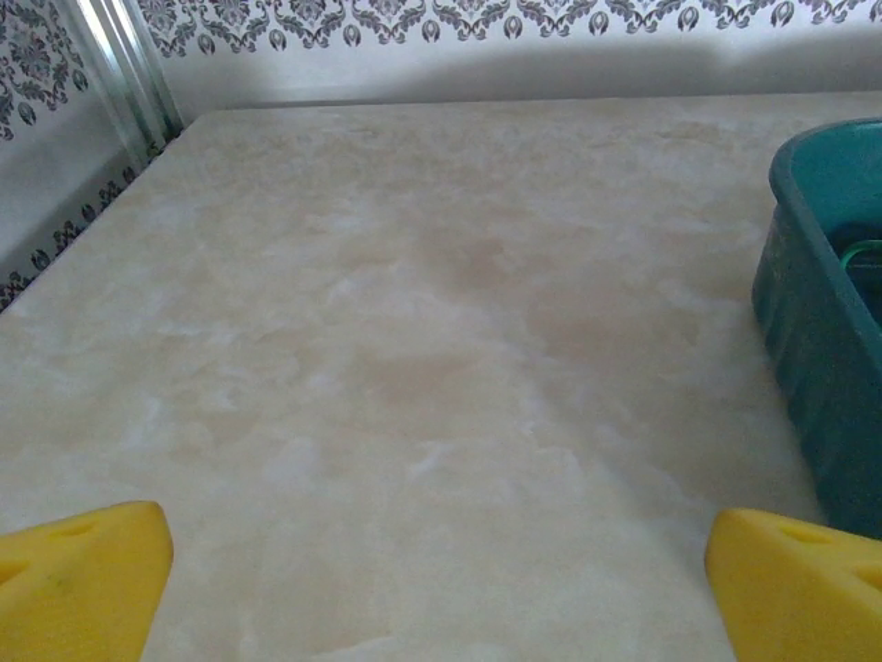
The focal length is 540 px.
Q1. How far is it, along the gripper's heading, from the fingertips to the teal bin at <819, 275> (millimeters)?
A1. About 73 millimeters along the axis.

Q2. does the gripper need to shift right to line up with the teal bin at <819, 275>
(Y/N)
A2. Y

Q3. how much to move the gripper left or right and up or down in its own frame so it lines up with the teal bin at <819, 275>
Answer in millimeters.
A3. Move the gripper 106 millimeters to the right and 22 millimeters up.

